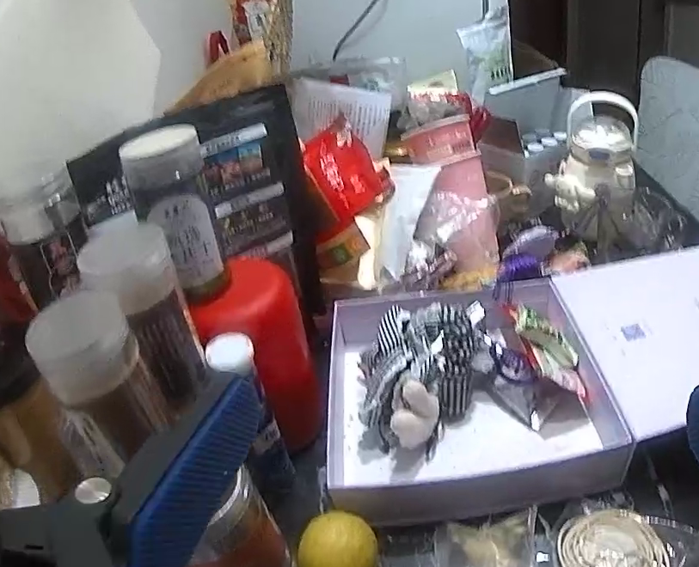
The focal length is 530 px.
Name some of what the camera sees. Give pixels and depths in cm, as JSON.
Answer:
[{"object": "red canister", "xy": [264, 332], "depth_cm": 38.0}, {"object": "yellow lemon", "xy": [337, 551], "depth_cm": 31.3}, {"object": "checked plush toy", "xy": [423, 367], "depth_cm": 42.1}, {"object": "open lilac box", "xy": [470, 483], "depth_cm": 34.3}]

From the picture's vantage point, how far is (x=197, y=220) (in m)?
0.352

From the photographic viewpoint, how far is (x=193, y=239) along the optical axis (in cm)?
35.4

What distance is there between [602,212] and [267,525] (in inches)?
18.14

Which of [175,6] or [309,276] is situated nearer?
[309,276]

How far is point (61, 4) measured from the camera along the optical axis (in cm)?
39.8

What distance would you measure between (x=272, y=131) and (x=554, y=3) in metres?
3.784

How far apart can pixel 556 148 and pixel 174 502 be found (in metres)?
0.741

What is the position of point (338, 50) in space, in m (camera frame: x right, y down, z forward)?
(-0.039, -0.492, 1.053)

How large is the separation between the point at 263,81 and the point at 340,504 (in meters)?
0.355

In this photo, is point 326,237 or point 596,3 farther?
point 596,3

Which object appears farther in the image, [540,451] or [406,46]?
[406,46]

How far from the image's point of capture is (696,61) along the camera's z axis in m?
1.812

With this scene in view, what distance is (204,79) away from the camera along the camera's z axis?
1.558 ft

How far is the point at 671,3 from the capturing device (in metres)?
1.942

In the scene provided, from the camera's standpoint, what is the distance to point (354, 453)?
1.430 feet

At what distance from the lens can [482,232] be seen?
55.7 centimetres

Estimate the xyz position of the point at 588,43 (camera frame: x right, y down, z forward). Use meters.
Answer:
(1.678, -1.737, 3.238)
